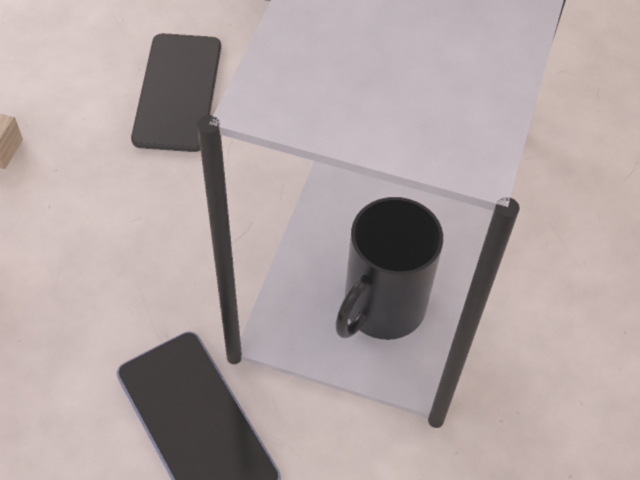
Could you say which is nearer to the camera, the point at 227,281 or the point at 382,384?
the point at 227,281

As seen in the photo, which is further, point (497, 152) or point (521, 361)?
point (521, 361)

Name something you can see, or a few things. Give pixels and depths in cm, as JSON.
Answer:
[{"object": "mug", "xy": [392, 248], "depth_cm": 85.5}]

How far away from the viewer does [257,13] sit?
3.503 ft

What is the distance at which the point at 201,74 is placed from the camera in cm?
100.7

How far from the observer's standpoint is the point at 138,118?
0.97 meters

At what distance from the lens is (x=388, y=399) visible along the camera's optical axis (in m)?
0.82

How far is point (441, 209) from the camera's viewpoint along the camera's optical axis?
92.4cm

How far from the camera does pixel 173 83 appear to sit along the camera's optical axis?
1.00 metres

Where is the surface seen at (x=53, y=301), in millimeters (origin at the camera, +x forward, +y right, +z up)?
(868, -239, -55)

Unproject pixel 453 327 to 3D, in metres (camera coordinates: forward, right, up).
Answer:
(0.857, 0.118, -0.077)

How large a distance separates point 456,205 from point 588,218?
0.13 m

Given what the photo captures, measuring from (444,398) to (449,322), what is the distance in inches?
4.41

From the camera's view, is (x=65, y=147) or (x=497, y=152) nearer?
(x=497, y=152)

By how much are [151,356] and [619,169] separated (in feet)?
1.62

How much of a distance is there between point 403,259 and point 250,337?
6.00 inches

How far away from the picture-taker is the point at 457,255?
0.90m

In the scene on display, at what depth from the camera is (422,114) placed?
583 millimetres
